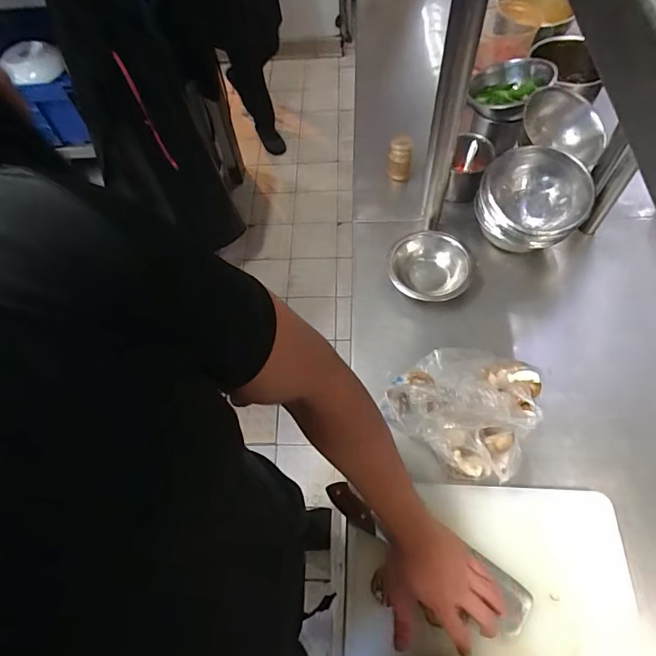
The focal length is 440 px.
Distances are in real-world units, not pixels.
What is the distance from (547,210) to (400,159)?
11.77 inches

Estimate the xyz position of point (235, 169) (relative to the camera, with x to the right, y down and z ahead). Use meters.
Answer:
(-0.412, -0.707, 1.978)

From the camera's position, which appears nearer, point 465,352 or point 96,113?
point 465,352

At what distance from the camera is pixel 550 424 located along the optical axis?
68.2 cm

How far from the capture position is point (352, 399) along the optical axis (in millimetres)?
432

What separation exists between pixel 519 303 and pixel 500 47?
573 mm

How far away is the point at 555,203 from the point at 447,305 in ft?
0.83

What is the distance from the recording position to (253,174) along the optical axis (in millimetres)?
2117

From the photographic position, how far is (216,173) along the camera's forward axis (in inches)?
60.60

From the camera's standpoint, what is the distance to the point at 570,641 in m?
0.53

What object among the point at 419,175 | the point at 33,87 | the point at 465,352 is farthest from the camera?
the point at 33,87

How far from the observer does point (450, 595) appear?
1.689 ft

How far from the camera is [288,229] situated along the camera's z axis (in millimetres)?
1887

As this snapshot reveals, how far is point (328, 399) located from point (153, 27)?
129.3 cm

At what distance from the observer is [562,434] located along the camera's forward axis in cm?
67.5

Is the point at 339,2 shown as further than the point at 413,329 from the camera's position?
Yes

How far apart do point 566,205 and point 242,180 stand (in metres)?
1.50

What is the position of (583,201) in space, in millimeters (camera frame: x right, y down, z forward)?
(411, -203, 711)

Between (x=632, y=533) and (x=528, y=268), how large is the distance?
0.44 metres

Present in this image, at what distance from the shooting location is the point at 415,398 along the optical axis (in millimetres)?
597

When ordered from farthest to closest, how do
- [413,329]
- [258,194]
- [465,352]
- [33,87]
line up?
[258,194] > [33,87] > [413,329] > [465,352]

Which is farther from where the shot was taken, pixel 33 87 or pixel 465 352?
pixel 33 87

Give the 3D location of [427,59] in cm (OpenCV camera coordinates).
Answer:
(30.5, -82.5, 135.8)
